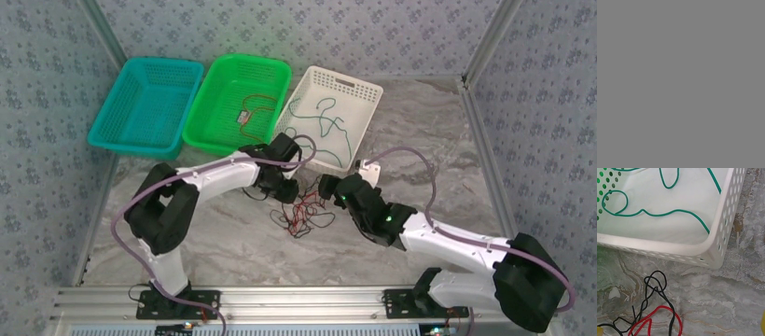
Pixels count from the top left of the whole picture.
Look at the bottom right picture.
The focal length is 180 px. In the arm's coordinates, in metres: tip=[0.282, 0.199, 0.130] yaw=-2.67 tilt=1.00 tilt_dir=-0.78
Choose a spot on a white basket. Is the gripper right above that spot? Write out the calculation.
White basket: at (664, 246)
Spot straight below the gripper: (722, 331)
Gap right in the image ≈ -0.023 m
Gap up in the image ≈ 0.065 m
Image right, in the arm's axes = (cos(yaw), sin(yaw)) = (cos(-2.67), sin(-2.67)) = (-0.891, -0.454)
Image up, in the arm's axes = (-sin(yaw), cos(yaw)) = (0.454, -0.891)
Move = gap right × image right + gap up × image up = -0.023 × (-0.891, -0.454) + 0.065 × (0.454, -0.891) = (0.050, -0.047) m
New position = tip + move = (0.282, 0.199) + (0.050, -0.047) = (0.332, 0.152) m
Length of the move = √(0.050² + (-0.047)²) = 0.069 m
Lined up (within 0.02 m)? 0.069 ≥ 0.02, so no
